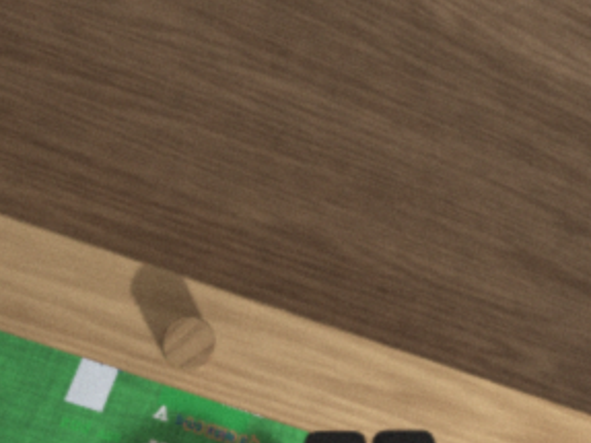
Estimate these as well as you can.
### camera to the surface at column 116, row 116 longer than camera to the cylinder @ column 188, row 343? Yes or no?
yes

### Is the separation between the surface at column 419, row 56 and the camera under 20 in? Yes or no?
no

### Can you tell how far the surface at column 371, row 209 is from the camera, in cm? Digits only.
123.1

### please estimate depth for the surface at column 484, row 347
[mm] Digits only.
1231

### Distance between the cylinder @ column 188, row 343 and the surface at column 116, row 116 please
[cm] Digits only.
83.9

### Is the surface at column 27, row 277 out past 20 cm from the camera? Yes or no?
yes

